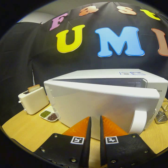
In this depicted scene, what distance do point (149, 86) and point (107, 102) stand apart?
11.0 centimetres

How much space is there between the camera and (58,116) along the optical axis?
0.938ft

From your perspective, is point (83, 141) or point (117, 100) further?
point (117, 100)

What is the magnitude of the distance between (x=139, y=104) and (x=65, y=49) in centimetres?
69.7

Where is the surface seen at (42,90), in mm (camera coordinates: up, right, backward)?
(-54, -326, -532)

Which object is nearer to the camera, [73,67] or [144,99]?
[144,99]

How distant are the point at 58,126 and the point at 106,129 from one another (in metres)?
0.32

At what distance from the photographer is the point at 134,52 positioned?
0.40 metres

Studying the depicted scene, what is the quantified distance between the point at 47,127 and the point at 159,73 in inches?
32.36

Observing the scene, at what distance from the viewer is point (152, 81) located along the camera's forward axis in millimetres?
120

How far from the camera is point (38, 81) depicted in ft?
2.72

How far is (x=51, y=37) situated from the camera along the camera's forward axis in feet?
2.06

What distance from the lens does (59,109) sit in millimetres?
242

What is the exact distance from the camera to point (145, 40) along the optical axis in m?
0.32

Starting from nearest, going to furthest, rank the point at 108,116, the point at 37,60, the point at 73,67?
the point at 108,116, the point at 73,67, the point at 37,60

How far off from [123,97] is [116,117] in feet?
0.16

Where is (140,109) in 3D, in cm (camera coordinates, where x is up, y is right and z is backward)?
(-4.5, 8.5, -8.6)

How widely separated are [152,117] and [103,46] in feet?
1.85

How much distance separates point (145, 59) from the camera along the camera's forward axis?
375 millimetres

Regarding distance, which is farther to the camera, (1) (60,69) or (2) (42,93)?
(1) (60,69)

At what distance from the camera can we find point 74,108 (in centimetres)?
18.0

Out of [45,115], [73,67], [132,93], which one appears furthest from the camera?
[73,67]

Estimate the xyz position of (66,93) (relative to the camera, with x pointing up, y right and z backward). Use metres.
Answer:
(-0.026, -0.042, -0.177)
